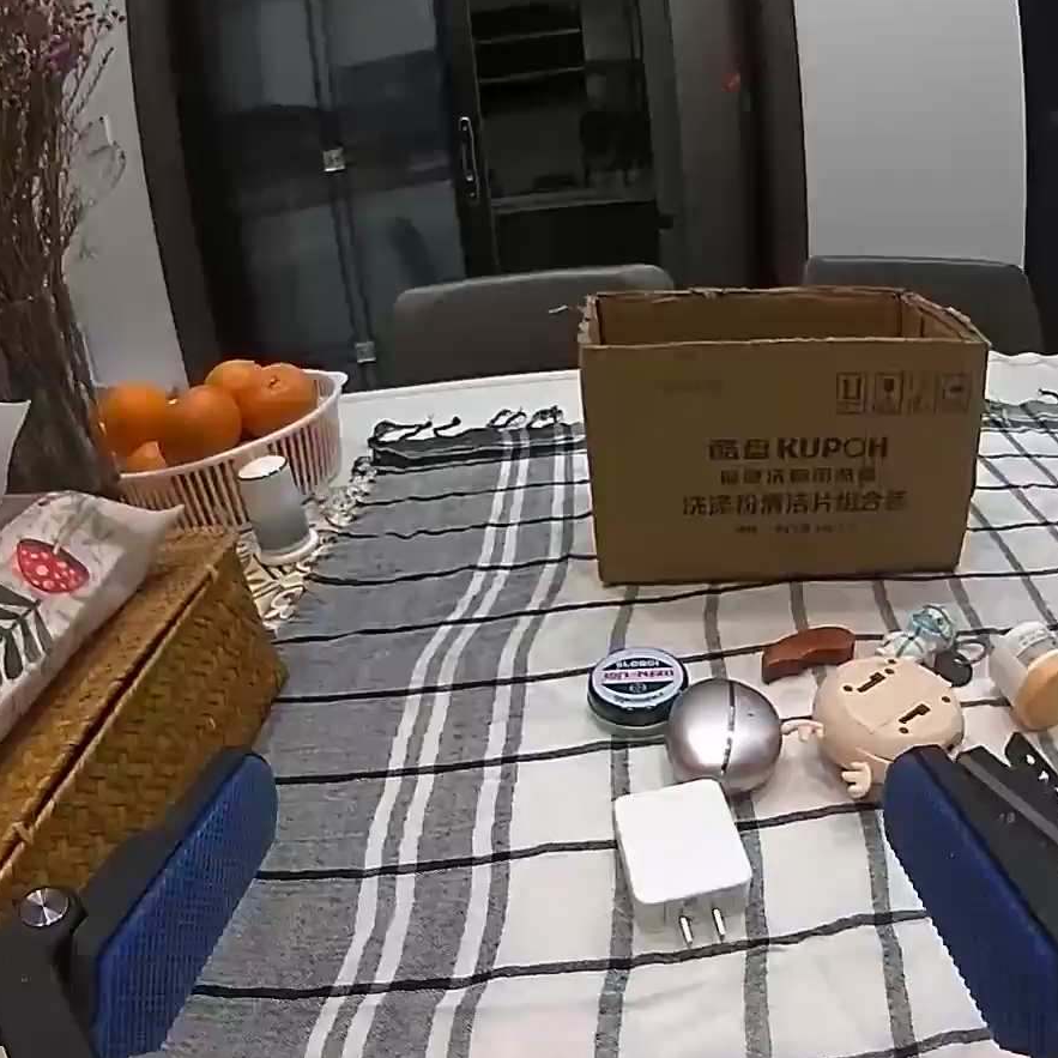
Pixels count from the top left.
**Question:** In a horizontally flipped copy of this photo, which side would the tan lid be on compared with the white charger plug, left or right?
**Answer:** left

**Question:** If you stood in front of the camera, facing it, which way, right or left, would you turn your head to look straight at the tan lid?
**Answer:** left

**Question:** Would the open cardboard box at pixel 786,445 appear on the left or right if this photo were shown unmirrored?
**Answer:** right

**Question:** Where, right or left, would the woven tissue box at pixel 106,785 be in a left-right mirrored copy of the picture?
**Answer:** right

